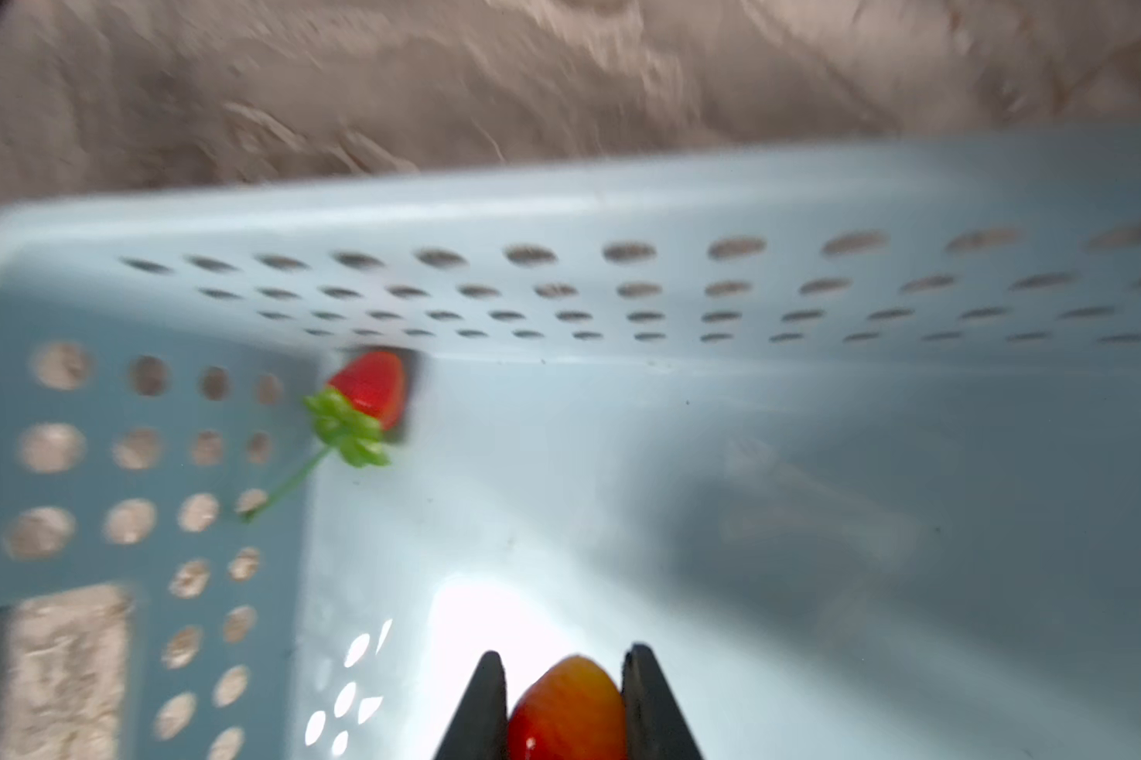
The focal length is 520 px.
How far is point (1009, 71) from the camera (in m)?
0.133
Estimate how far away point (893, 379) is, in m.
0.130
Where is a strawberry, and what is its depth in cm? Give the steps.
Location: (565, 728)
Edges: (508, 757), (626, 752)
Span in the image = √((626 − 508)² + (757 − 752)²) = 118 px
True span ≈ 1.6 cm
Distance = focal length × true span ÷ span in the image = 520 × 1.6 ÷ 118 = 7.1 cm
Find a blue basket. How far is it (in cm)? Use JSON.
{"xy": [875, 422], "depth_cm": 13.0}
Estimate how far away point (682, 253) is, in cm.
7.9
